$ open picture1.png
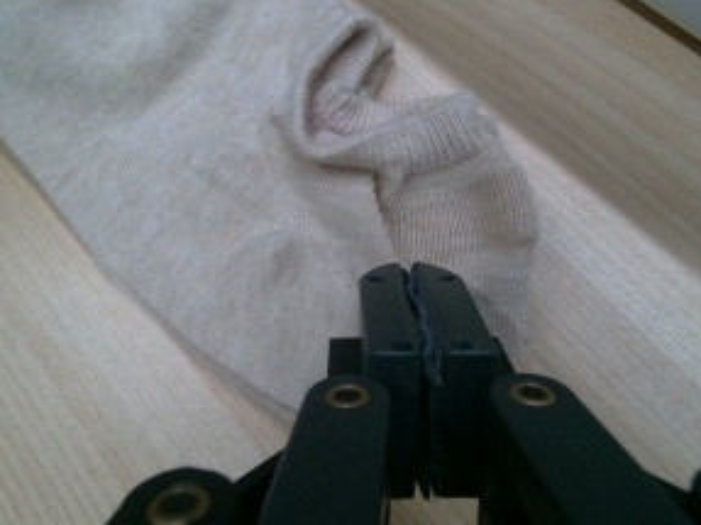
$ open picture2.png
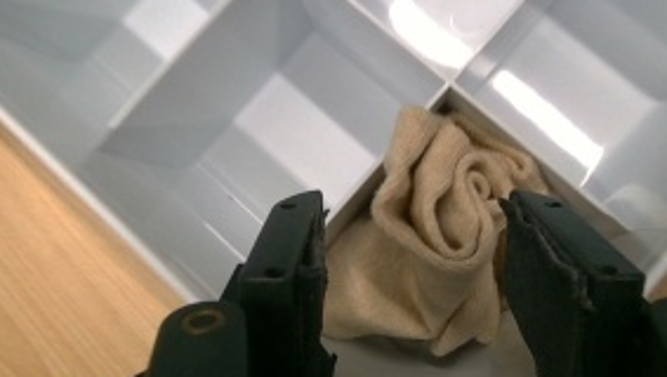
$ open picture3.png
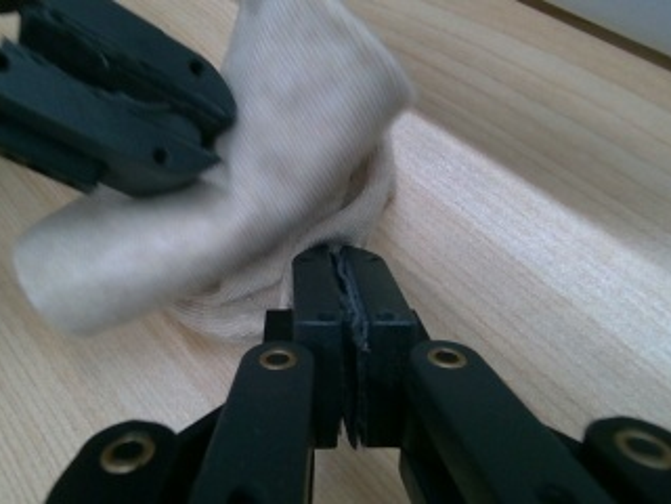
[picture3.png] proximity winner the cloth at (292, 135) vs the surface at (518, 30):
cloth at (292, 135)
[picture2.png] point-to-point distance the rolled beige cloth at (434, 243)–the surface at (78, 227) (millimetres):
151
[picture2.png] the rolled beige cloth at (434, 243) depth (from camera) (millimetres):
115
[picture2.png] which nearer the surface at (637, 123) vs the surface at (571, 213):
surface at (571, 213)
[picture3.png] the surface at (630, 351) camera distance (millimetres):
103
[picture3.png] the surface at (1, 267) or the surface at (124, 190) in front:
surface at (124, 190)
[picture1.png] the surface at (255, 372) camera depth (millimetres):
112
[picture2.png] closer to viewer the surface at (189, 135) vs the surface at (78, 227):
surface at (189, 135)
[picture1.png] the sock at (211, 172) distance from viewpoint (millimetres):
132
